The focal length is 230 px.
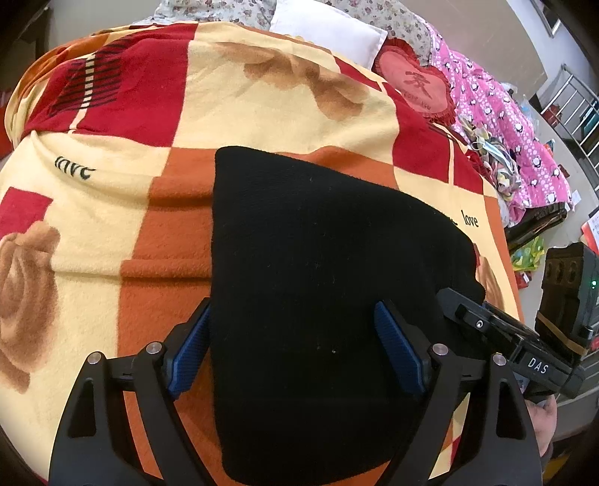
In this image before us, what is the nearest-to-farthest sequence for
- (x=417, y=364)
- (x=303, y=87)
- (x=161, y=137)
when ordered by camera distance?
(x=417, y=364) → (x=161, y=137) → (x=303, y=87)

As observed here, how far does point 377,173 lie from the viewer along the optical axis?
24.4cm

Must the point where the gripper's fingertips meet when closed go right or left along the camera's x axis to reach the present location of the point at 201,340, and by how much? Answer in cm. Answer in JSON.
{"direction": "left", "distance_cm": 4.2}

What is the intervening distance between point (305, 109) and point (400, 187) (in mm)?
145

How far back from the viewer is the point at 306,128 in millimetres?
206

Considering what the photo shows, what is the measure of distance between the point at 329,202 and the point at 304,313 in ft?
0.19

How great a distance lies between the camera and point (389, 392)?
94 mm

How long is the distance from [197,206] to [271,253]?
0.07 m

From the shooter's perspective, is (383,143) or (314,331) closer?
(314,331)

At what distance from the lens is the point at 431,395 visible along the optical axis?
49mm

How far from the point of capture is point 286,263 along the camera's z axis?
0.11 m

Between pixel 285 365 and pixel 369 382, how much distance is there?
4.5 centimetres

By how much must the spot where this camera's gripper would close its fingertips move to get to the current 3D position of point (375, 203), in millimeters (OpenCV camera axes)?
(48, -60, 3)

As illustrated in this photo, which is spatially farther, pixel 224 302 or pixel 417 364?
pixel 224 302

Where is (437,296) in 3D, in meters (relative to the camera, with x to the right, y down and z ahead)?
(0.098, 0.036, 0.136)

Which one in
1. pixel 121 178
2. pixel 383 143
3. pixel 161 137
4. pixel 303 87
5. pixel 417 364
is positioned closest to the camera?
pixel 417 364

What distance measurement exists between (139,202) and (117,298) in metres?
0.07

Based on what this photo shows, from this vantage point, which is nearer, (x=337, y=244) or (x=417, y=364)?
(x=417, y=364)

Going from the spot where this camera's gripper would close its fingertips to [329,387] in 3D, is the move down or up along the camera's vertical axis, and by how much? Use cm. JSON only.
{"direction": "down", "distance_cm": 3.2}

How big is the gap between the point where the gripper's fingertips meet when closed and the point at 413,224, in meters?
0.10

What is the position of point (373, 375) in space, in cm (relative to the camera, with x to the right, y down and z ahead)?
(3.9, 6.6, 9.9)

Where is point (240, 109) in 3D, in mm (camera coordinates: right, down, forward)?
(-53, -128, 186)

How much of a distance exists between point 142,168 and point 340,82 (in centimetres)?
22.2

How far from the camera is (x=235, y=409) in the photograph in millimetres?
77

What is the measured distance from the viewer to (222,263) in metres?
0.10

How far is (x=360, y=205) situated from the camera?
0.420ft

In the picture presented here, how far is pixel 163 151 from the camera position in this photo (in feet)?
0.51
